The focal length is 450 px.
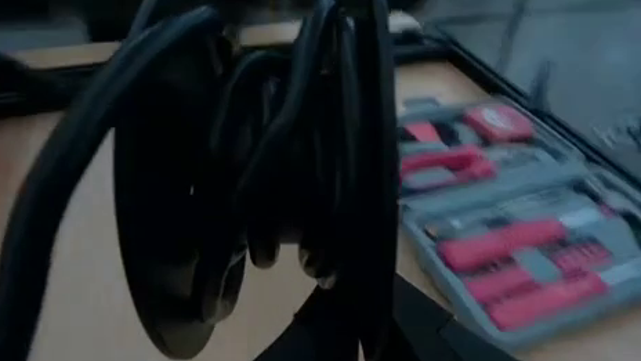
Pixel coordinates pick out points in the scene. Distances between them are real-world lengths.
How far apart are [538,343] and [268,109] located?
0.281 meters

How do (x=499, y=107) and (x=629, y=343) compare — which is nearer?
(x=629, y=343)

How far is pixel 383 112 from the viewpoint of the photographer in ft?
0.245

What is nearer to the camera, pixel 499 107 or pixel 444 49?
pixel 499 107

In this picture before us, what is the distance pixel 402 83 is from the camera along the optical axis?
572 millimetres

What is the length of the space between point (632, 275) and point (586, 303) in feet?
0.163

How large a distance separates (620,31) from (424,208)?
341.1 cm

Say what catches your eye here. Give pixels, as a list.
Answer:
- cord (285,158)

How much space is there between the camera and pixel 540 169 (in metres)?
0.403

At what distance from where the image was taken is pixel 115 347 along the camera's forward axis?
0.282m

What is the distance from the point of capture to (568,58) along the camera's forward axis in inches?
104.02

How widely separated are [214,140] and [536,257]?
307mm

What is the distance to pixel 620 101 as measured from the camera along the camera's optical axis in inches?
88.40

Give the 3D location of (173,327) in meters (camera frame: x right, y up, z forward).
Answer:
(-0.029, -0.028, 0.085)

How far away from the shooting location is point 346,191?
0.079 m

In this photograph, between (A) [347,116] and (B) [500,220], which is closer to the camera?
(A) [347,116]

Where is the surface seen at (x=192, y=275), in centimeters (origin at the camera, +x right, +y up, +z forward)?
(-2.6, -1.9, 8.9)

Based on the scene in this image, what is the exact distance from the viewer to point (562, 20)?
124.33 inches
